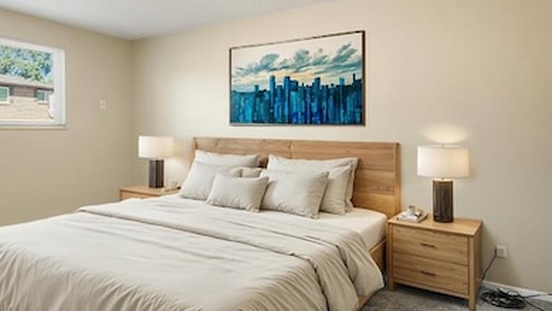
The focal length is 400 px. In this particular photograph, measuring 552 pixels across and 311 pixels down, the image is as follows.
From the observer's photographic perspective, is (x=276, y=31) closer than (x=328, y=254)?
No

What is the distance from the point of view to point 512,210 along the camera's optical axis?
3.21 metres

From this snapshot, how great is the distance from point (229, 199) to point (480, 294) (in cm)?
198

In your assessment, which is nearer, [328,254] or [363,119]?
[328,254]

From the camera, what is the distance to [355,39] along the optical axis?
3.67 m

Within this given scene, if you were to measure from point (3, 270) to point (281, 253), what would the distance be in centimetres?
152

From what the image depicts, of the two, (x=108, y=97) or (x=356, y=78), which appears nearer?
(x=356, y=78)

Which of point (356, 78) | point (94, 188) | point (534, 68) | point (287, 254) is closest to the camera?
point (287, 254)

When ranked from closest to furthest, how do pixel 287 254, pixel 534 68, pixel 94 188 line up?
1. pixel 287 254
2. pixel 534 68
3. pixel 94 188

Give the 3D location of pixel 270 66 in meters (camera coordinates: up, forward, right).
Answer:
(0.92, 4.07, -0.08)

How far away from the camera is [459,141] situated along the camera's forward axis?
11.0 feet

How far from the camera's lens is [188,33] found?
4.59 meters

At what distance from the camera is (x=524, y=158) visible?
124 inches

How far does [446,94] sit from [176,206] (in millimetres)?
2361

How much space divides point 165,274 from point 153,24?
3.36 m

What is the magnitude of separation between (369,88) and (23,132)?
347cm

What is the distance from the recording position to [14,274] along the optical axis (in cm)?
196

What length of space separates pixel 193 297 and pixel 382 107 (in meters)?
2.57

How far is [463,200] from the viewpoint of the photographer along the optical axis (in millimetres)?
3381

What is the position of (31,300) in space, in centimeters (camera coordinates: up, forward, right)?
(-73, 188, -123)

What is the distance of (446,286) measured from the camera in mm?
3005

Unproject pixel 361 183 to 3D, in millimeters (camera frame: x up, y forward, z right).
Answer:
(-243, 3655, 724)

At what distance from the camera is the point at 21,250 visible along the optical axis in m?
2.02
